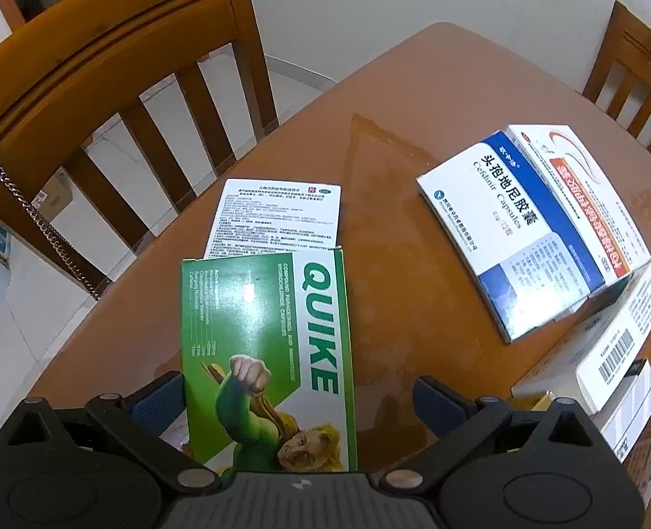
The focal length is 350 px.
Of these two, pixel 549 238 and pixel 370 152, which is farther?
pixel 370 152

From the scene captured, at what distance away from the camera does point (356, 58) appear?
1.19 m

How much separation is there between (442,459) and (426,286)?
0.487 ft

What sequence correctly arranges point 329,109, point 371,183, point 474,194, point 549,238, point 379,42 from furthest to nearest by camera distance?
point 379,42, point 329,109, point 371,183, point 474,194, point 549,238

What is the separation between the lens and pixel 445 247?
0.22 m

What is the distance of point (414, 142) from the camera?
26.1cm

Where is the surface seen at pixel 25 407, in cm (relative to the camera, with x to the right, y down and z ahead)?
(-7.9, 3.6, 6.2)

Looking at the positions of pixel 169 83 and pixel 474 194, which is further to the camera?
pixel 169 83

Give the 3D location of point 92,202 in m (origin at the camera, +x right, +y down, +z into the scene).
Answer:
(-0.260, -0.076, 0.330)

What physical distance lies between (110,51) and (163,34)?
0.06 metres

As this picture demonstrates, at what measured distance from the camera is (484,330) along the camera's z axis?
19.3cm

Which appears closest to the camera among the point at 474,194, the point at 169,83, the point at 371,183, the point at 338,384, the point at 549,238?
the point at 338,384

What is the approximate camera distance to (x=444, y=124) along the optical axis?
0.28 m

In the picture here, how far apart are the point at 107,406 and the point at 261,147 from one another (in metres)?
0.22

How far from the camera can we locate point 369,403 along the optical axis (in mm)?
173

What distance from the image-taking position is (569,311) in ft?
0.60

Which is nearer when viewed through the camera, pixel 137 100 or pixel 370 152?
pixel 370 152

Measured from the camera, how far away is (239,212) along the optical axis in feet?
0.65

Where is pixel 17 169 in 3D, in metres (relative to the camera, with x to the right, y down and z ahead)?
(-0.281, -0.098, 0.224)

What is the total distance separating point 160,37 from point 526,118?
39.1 cm

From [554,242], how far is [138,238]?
0.44 m

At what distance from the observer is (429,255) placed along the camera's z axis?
0.21 meters

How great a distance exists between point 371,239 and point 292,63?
1503 millimetres
